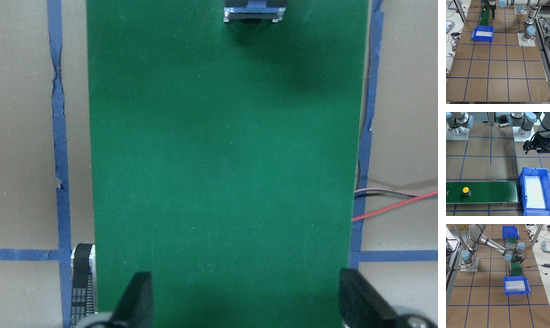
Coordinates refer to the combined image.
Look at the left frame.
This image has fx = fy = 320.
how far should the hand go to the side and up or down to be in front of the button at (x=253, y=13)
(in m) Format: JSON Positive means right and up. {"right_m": 0.005, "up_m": 0.134}
